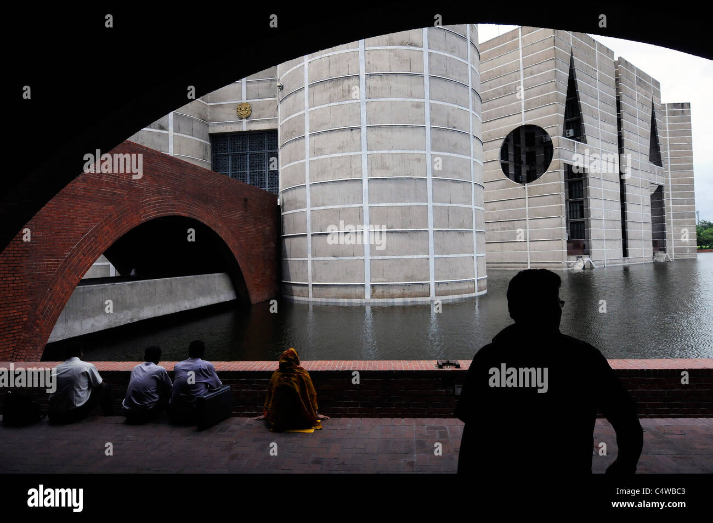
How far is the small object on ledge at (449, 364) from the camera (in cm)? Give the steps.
Edge pixels: (436, 364), (460, 364)
True size: about 32.2 cm
Size in the image = 460 - 436 = 24 px
Focal length: about 410 px
Distance = focal length * true size / size in the image = 410 * 32.2 / 24 = 550.1 cm
